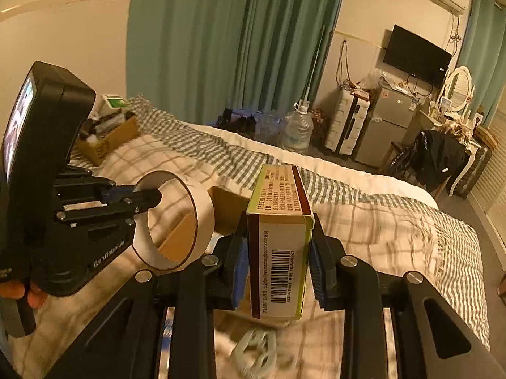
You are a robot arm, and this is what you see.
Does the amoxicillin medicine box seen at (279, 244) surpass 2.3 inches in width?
No
